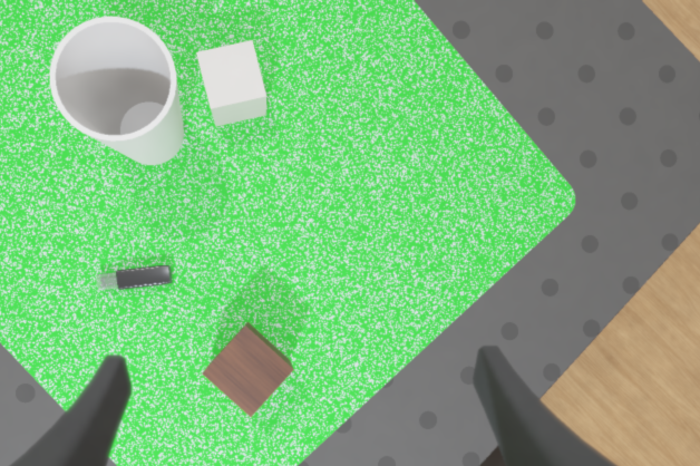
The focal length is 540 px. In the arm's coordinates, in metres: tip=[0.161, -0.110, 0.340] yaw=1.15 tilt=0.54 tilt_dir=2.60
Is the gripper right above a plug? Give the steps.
Plug: pixel (135, 278)
Spot straight below the gripper: (275, 316)
Gap right in the picture ≈ -0.104 m
Gap up in the picture ≈ 0.032 m
Picture right, in the arm's axes = (cos(yaw), sin(yaw)) = (cos(1.15), sin(1.15)) = (0.408, 0.913)
Picture up, in the arm's axes = (-sin(yaw), cos(yaw)) = (-0.913, 0.408)
Move = gap right × picture right + gap up × picture up = -0.104 × (0.408, 0.913) + 0.032 × (-0.913, 0.408) = (-0.072, -0.082) m
Goal = tip + move = (0.161, -0.110) + (-0.072, -0.082) = (0.089, -0.192) m
Length of the move = √((-0.072)² + (-0.082)²) = 0.109 m
Lined up (within 0.02 m)? 0.109 ≥ 0.02, so no
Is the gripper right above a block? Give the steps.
Block: pixel (249, 369)
Spot straight below the gripper: (275, 316)
Gap right in the picture ≈ -0.020 m
Gap up in the picture ≈ -0.034 m
Picture right, in the arm's axes = (cos(yaw), sin(yaw)) = (cos(1.15), sin(1.15)) = (0.408, 0.913)
Picture up, in the arm's axes = (-sin(yaw), cos(yaw)) = (-0.913, 0.408)
Move = gap right × picture right + gap up × picture up = -0.020 × (0.408, 0.913) + (-0.034) × (-0.913, 0.408) = (0.023, -0.032) m
Goal = tip + move = (0.161, -0.110) + (0.023, -0.032) = (0.184, -0.142) m
Length of the move = √(0.023² + (-0.032)²) = 0.039 m
Lined up (within 0.02 m)? 0.039 ≥ 0.02, so no
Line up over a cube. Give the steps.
Cube: pixel (233, 83)
Spot straight below the gripper: (275, 316)
Gap right in the picture ≈ -0.026 m
Gap up in the picture ≈ 0.167 m
Picture right, in the arm's axes = (cos(yaw), sin(yaw)) = (cos(1.15), sin(1.15)) = (0.408, 0.913)
Picture up, in the arm's axes = (-sin(yaw), cos(yaw)) = (-0.913, 0.408)
Move = gap right × picture right + gap up × picture up = -0.026 × (0.408, 0.913) + 0.167 × (-0.913, 0.408) = (-0.163, 0.044) m
Goal = tip + move = (0.161, -0.110) + (-0.163, 0.044) = (-0.002, -0.066) m
Length of the move = √((-0.163)² + 0.044²) = 0.169 m
Lined up already (within 0.02 m)? 0.169 ≥ 0.02, so no
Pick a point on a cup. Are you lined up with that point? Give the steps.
Cup: pixel (119, 88)
Spot straight below the gripper: (275, 316)
Gap right in the picture ≈ -0.106 m
Gap up in the picture ≈ 0.165 m
Picture right, in the arm's axes = (cos(yaw), sin(yaw)) = (cos(1.15), sin(1.15)) = (0.408, 0.913)
Picture up, in the arm's axes = (-sin(yaw), cos(yaw)) = (-0.913, 0.408)
Move = gap right × picture right + gap up × picture up = -0.106 × (0.408, 0.913) + 0.165 × (-0.913, 0.408) = (-0.194, -0.029) m
Goal = tip + move = (0.161, -0.110) + (-0.194, -0.029) = (-0.033, -0.139) m
Length of the move = √((-0.194)² + (-0.029)²) = 0.196 m
Lined up (within 0.02 m)? 0.196 ≥ 0.02, so no
